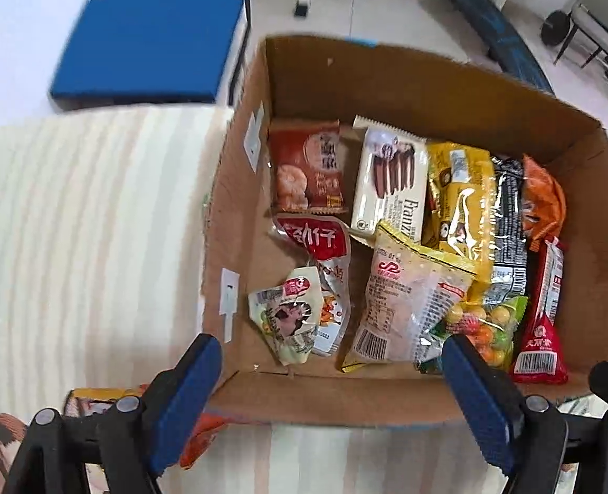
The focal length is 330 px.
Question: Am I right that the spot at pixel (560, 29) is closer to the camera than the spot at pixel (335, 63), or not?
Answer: Nope

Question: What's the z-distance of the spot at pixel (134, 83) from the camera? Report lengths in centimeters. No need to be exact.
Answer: 55

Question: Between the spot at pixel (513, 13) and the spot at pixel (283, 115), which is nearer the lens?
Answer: spot at pixel (283, 115)

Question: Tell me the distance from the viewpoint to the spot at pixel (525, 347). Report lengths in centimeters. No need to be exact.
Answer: 23

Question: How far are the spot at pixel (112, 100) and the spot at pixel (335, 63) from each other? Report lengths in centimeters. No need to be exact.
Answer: 58

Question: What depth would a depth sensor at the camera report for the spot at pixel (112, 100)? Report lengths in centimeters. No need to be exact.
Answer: 55

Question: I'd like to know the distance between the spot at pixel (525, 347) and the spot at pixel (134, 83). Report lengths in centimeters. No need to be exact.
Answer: 77

